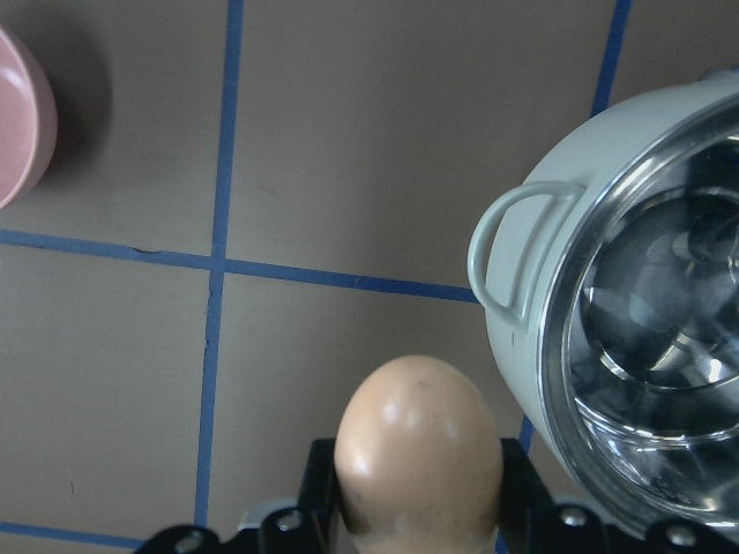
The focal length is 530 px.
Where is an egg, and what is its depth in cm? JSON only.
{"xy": [417, 455], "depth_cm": 13.2}
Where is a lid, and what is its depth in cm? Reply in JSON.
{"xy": [640, 329], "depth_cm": 34.3}
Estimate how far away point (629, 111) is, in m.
0.279
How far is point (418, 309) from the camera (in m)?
0.381
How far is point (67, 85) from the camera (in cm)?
35.1
